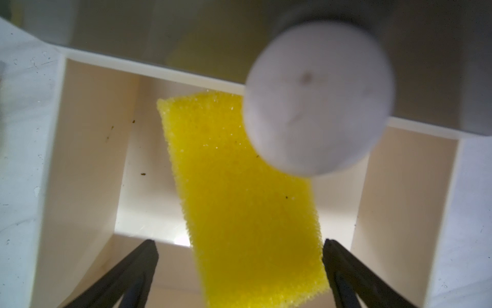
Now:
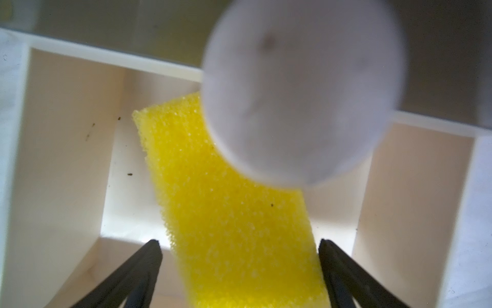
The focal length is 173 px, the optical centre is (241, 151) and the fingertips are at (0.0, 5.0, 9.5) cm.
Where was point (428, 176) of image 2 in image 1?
[419, 174]
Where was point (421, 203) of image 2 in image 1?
[413, 199]
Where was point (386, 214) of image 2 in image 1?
[382, 210]
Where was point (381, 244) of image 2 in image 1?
[378, 238]
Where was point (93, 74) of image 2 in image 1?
[114, 81]
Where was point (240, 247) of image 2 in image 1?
[257, 238]
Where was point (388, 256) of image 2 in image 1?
[384, 249]
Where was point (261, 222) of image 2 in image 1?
[277, 213]
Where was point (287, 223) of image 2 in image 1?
[299, 214]
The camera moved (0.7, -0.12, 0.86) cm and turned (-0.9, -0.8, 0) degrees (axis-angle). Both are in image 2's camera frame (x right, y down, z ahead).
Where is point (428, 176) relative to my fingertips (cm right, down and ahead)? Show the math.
Same point in image 1: (419, 174)
Lens distortion: small
Without the rotation = (419, 174) rotated by (0.9, 0.8, 0) degrees = (424, 172)
Disparity in x = 424 - 428 = -4 px, too small to triangulate
Depth ≈ 8.9 cm
Right of the camera = (x - centre x) · depth / focal length = (428 - 241) · 8.9 / 173 = 9.6 cm
Down from the camera = (y - centre y) · depth / focal length = (176 - 151) · 8.9 / 173 = 1.3 cm
Offset = (right, down, depth) - fingertips = (9.6, 1.3, 8.9) - (0.0, 5.0, 9.5) = (9.6, -3.7, -0.6) cm
Is that point where the fingertips would close? no
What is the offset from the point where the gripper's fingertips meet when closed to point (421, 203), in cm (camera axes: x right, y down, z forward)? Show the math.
Same point in image 1: (413, 199)
Lens distortion: small
Without the rotation = (413, 199) rotated by (0.9, 0.8, 0) degrees = (417, 197)
Disparity in y = 197 - 203 = -6 px, too small to triangulate
Depth ≈ 9.0 cm
Right of the camera = (x - centre x) · depth / focal length = (421 - 241) · 9.0 / 173 = 9.4 cm
Down from the camera = (y - centre y) · depth / focal length = (203 - 151) · 9.0 / 173 = 2.7 cm
Offset = (right, down, depth) - fingertips = (9.4, 2.7, 9.0) - (0.0, 5.0, 9.5) = (9.4, -2.3, -0.5) cm
Is that point where the fingertips would close? no
